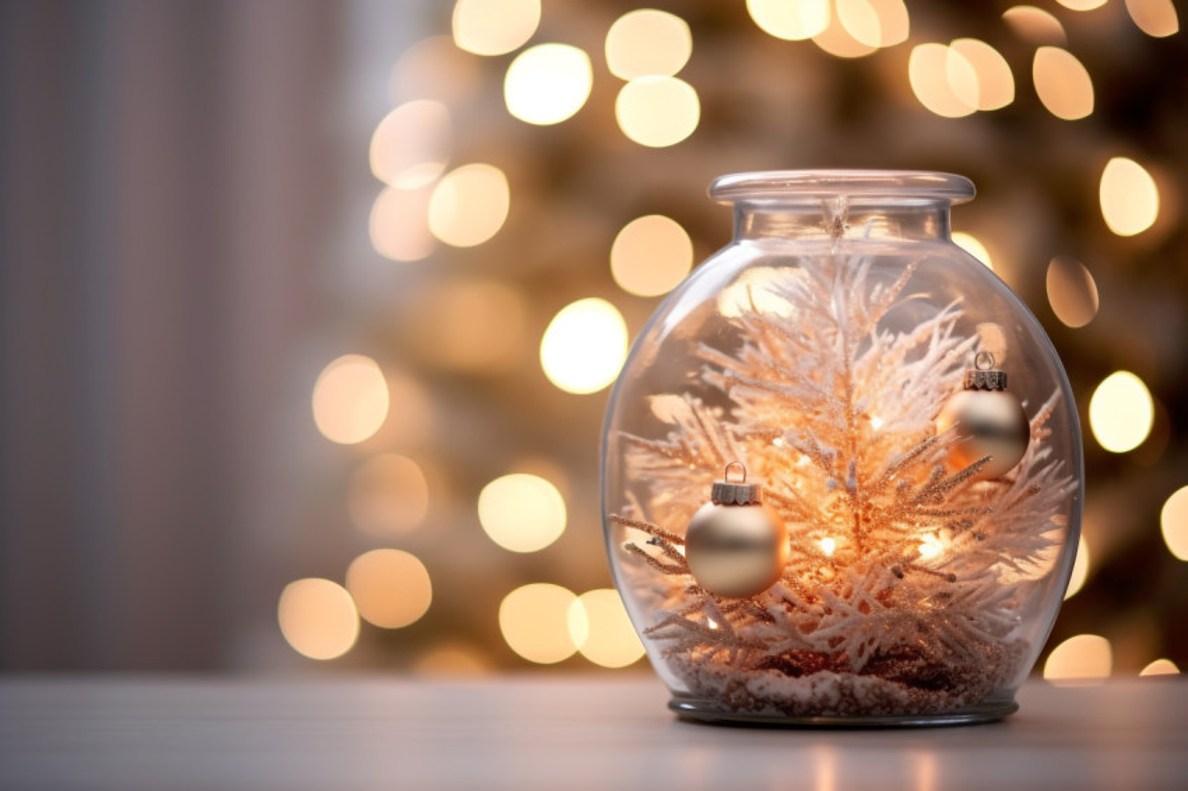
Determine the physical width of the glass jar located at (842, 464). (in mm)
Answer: The breadth of the glass jar located at (842, 464) is about 175 millimetres.
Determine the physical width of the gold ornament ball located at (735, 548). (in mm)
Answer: The breadth of the gold ornament ball located at (735, 548) is about 35 millimetres.
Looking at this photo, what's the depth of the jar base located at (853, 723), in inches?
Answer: Seen from the camera, the jar base located at (853, 723) lies at a depth of 32.8 inches.
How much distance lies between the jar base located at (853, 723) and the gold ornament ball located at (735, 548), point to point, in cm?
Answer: The Euclidean distance from the jar base located at (853, 723) to the gold ornament ball located at (735, 548) measures 8.1 centimetres.
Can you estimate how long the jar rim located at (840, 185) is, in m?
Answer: The real-world length of the jar rim located at (840, 185) comes to approximately 0.097 metres.
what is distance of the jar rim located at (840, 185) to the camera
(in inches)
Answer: Relative to the camera, the jar rim located at (840, 185) sits at a depth of 34.1 inches.
